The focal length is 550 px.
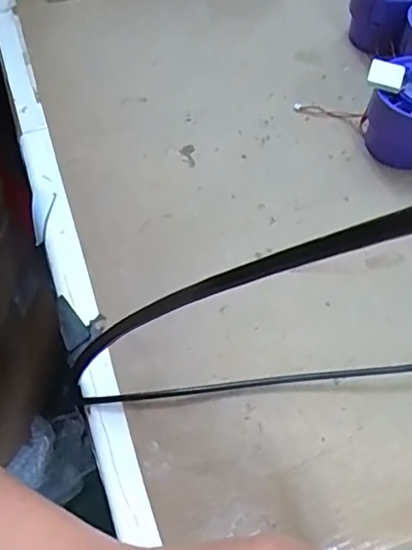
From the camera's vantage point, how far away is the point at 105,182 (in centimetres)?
35.5

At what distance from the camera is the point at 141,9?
0.46 metres

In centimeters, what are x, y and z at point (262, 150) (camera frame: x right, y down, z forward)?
(3.8, -8.4, 37.3)

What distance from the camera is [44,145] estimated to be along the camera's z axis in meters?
0.37

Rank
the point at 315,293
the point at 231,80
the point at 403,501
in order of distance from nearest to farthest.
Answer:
1. the point at 403,501
2. the point at 315,293
3. the point at 231,80

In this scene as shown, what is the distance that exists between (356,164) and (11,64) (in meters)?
0.27

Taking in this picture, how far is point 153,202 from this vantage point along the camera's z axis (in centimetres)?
34.8

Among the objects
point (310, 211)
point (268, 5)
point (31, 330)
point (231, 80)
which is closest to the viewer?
point (310, 211)

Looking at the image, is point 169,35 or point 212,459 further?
point 169,35

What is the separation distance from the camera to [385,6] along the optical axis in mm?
396

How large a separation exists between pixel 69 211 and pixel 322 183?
163 millimetres

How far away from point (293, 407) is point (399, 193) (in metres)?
0.16

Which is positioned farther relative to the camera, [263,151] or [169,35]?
[169,35]

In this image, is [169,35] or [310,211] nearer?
[310,211]

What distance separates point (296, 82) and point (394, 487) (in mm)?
284

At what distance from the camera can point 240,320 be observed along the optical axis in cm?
29.9

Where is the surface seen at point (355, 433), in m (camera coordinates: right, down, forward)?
(0.073, 0.077, 0.267)

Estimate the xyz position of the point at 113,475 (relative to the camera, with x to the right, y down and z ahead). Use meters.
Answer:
(-0.044, 0.095, 0.265)

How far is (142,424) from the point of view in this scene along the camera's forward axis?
0.27 m

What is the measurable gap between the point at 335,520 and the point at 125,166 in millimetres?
242

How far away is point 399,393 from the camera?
27.7cm

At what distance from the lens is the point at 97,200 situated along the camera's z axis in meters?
0.35

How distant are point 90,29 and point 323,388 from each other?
340mm
